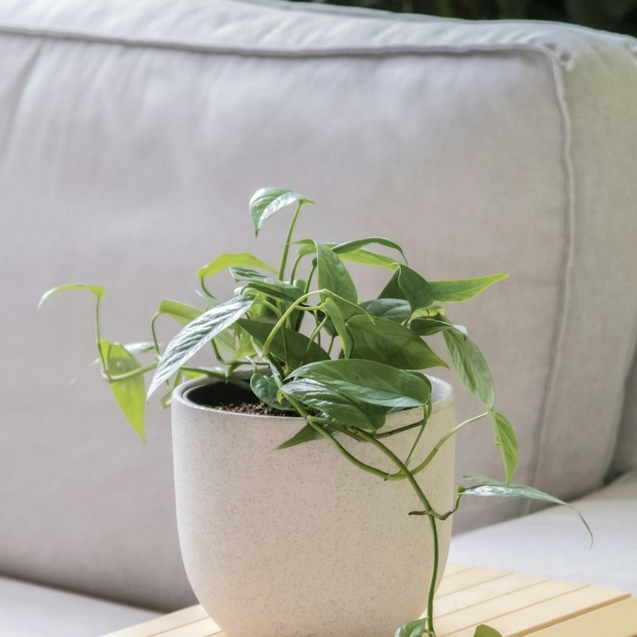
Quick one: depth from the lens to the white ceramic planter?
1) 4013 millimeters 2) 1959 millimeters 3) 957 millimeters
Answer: 3
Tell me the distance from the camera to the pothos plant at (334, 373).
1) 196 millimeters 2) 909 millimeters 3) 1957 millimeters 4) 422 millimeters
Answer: 2
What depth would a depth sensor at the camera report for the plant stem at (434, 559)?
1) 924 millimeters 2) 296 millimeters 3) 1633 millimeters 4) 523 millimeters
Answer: 1
